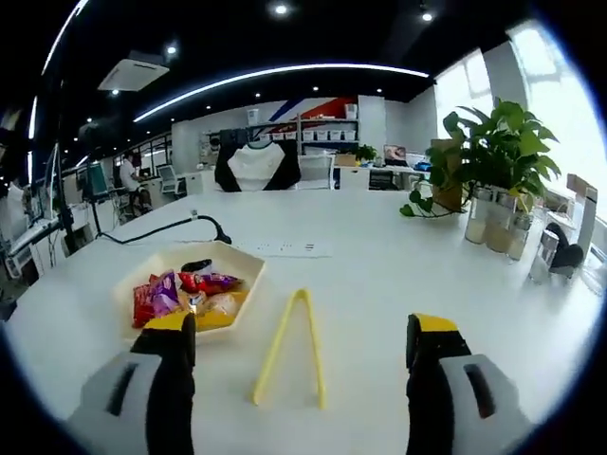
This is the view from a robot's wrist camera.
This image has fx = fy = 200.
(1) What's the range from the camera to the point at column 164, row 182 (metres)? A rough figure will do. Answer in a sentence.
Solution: In camera coordinates, the point at column 164, row 182 has a depth of 3.00 m.
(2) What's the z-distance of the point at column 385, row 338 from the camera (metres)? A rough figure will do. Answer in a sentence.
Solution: From where the picture was taken, the point at column 385, row 338 is about 0.16 m away.
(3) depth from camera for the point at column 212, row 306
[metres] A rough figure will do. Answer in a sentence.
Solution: The camera is separated from the point at column 212, row 306 by 0.16 m.
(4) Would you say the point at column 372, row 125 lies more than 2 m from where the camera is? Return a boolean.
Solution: True
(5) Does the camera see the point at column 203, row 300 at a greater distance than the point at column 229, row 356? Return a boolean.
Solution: True
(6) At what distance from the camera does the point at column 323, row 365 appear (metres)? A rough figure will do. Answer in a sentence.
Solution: The camera sees the point at column 323, row 365 at a depth of 0.14 m.
